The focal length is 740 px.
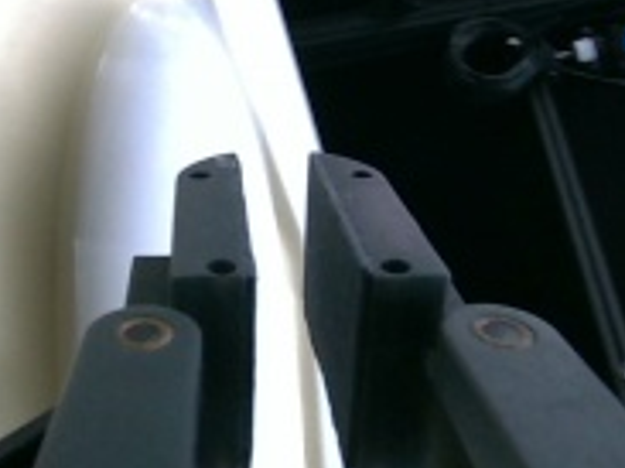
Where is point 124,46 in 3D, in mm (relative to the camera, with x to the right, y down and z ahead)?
(-49, -49, 186)

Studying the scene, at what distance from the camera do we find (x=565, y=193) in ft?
4.482

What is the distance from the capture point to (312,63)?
150.5 centimetres

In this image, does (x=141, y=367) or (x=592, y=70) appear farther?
(x=592, y=70)

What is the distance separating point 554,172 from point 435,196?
0.211m

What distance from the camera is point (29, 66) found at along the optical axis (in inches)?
5.60

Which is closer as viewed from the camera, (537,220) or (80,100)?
(80,100)

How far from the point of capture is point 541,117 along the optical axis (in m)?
1.416

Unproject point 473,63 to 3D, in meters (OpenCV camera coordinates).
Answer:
(0.306, -0.334, 1.465)

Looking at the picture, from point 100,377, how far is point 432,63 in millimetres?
1480

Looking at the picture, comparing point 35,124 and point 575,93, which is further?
point 575,93

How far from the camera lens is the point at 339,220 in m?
0.093

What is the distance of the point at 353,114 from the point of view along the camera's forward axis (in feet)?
4.811

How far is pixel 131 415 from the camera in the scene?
60 mm

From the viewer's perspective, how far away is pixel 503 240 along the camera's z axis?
1354mm

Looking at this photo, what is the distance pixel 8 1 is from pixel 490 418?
119mm

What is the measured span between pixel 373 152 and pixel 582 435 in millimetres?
1388

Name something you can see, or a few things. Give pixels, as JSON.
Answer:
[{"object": "plate", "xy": [131, 134]}]
